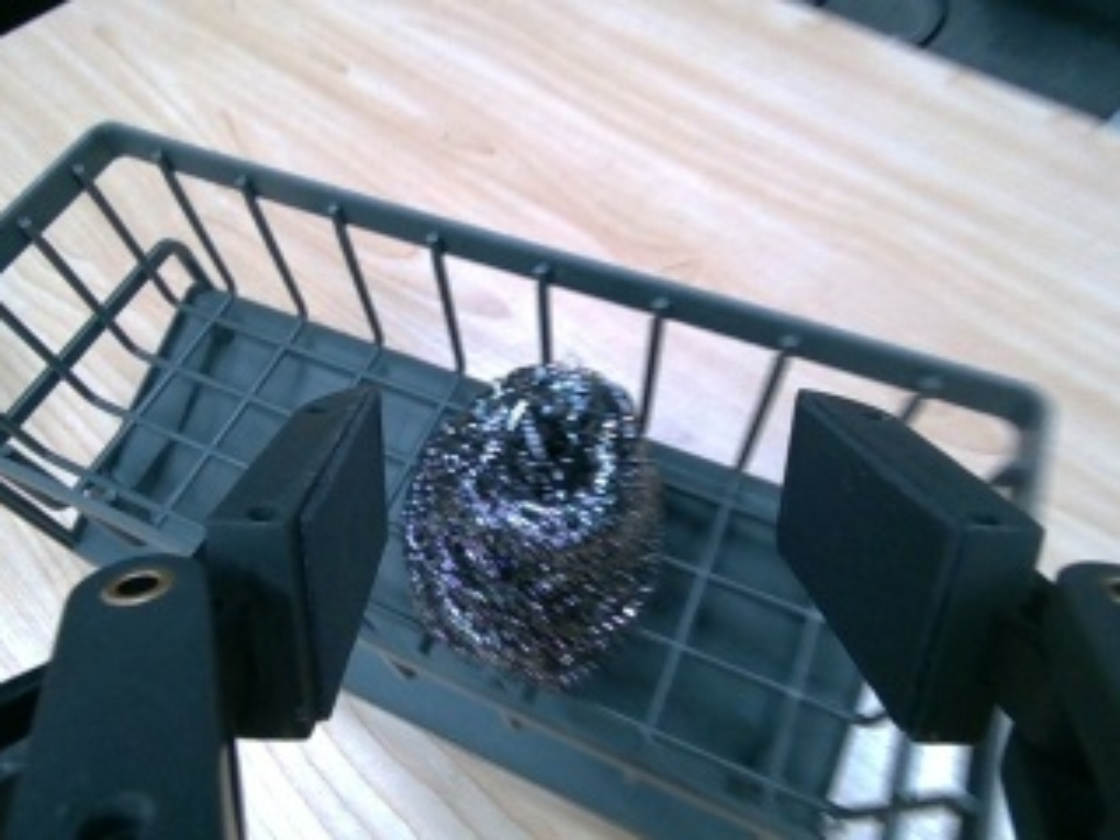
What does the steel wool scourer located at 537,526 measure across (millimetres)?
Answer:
49 millimetres
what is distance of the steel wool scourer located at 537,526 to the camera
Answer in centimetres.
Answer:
13.5 centimetres
